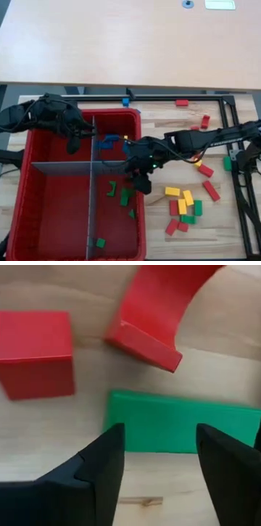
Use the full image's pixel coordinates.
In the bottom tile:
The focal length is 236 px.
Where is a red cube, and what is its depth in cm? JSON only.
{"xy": [31, 354], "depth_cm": 9.4}
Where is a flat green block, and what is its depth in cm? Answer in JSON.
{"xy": [182, 420], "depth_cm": 13.6}
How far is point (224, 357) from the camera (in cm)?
14.5
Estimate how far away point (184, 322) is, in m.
0.13
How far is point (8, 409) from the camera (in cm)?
11.7
